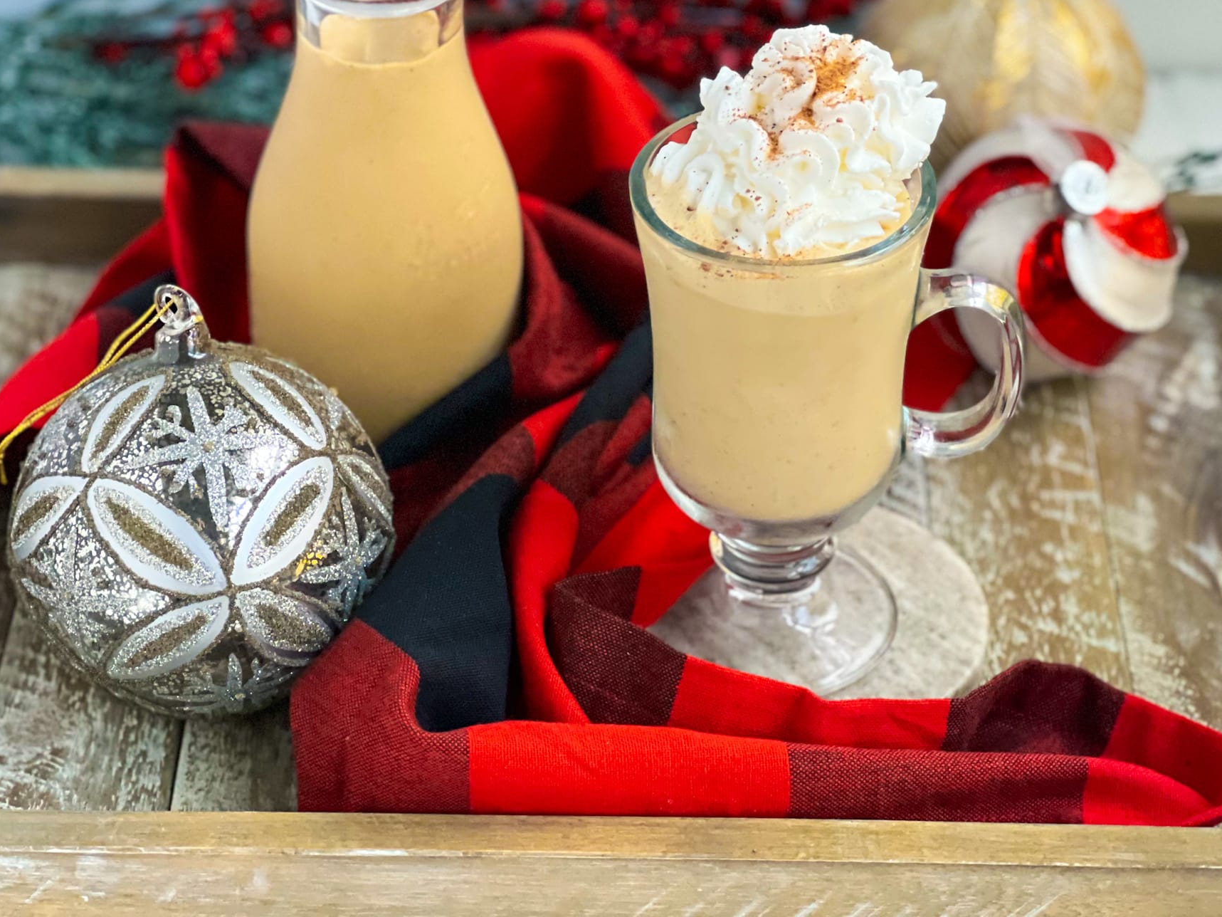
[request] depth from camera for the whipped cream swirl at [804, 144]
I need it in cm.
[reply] 54.8 cm
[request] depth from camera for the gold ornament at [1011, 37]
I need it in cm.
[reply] 77.9 cm
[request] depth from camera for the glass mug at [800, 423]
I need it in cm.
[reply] 58.8 cm
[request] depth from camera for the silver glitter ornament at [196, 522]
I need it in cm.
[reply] 56.8 cm
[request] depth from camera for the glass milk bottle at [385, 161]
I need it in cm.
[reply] 62.7 cm
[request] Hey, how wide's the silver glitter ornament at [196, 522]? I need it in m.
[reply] 0.093 m
